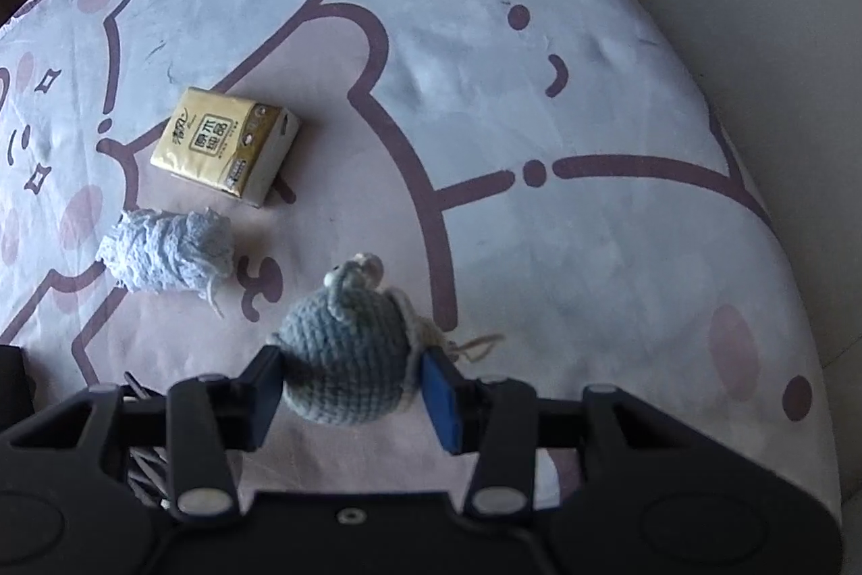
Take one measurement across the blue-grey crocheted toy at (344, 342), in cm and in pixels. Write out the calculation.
Real span ≈ 4.2 cm
Endpoints: (302, 298), (405, 406)
Span in pixels = √((405 - 302)² + (406 - 298)²) = 149 px
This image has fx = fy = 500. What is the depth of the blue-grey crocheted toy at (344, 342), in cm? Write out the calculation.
Distance = focal length · real span / span in pixels = 500 · 4.2 / 149 = 14.1 cm
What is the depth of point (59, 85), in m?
0.37
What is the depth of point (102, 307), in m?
0.29
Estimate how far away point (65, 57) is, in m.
0.38
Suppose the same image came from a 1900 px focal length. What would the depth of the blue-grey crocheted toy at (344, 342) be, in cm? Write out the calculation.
Distance = focal length · real span / span in pixels = 1900 · 4.2 / 149 = 53.6 cm
